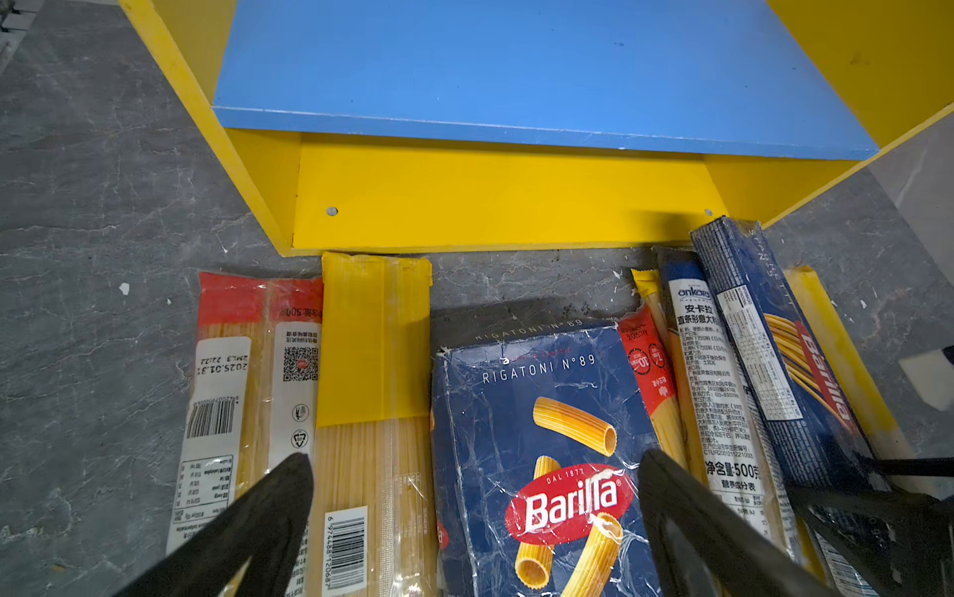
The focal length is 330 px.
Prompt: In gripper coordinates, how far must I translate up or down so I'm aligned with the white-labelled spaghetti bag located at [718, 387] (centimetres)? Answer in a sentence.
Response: The up/down offset of the white-labelled spaghetti bag located at [718, 387] from the tool axis, in gripper coordinates, is 9.5 centimetres down.

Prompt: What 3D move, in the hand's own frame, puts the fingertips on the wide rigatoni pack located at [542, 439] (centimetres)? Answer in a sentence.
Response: In the end effector's frame, the offset from the fingertips to the wide rigatoni pack located at [542, 439] is 4.4 centimetres to the right, 9.1 centimetres down and 8.9 centimetres forward.

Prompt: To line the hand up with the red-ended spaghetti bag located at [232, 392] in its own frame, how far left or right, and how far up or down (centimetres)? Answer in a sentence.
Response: To line the gripper up with the red-ended spaghetti bag located at [232, 392] in its own frame, it should move 15.5 centimetres to the left and 6.5 centimetres down.

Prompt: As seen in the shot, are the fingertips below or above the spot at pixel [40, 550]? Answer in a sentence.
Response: In the shot, the fingertips are above the spot at pixel [40, 550].

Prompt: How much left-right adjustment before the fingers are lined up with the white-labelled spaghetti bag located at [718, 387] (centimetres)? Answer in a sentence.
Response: For the fingers to line up with the white-labelled spaghetti bag located at [718, 387], the hand should shift 19.2 centimetres to the right.

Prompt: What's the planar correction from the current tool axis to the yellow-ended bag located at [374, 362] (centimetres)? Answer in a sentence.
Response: In gripper coordinates, pointing the fingers straight at the yellow-ended bag located at [374, 362] calls for a shift of 7.2 centimetres to the left and 6.7 centimetres down.

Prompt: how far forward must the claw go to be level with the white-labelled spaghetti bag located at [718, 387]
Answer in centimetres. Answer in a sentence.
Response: In the gripper's forward direction, the gap from the tips to the white-labelled spaghetti bag located at [718, 387] measures 13.7 centimetres.

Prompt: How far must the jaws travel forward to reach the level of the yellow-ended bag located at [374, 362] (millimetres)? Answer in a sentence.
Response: The yellow-ended bag located at [374, 362] lies ahead of the gripper tips, along the gripper axis, by 134 millimetres.

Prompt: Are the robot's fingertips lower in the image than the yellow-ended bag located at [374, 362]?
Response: Yes.

